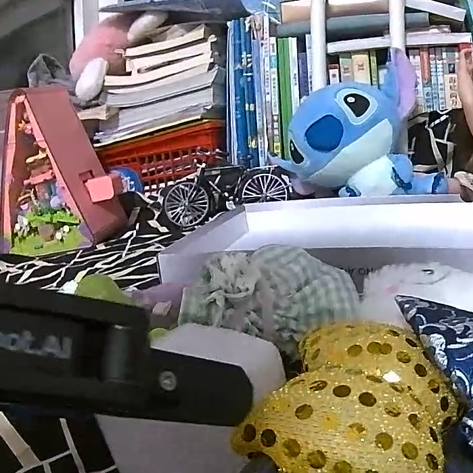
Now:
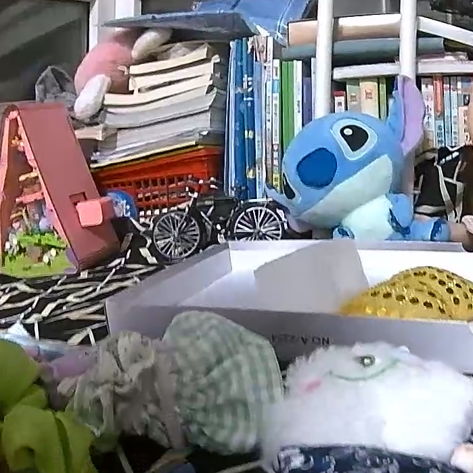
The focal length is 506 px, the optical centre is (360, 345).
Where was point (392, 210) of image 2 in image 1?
[394, 168]
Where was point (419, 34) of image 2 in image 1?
[406, 10]
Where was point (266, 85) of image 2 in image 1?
[264, 61]
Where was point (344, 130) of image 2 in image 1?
[347, 98]
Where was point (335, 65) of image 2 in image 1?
[328, 40]
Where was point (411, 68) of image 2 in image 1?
[401, 41]
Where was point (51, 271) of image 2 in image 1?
[65, 247]
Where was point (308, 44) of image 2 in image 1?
[302, 22]
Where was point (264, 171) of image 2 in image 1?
[266, 140]
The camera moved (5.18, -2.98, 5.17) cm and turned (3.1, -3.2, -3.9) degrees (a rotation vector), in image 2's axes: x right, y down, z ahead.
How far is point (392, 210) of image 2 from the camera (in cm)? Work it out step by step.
In image 1: (394, 168)
Lens distortion: too large to triangulate
Depth by eye ≈ 52.6 cm
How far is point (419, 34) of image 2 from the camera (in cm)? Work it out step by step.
In image 1: (406, 10)
Lens distortion: too large to triangulate
Depth by eye ≈ 56.0 cm
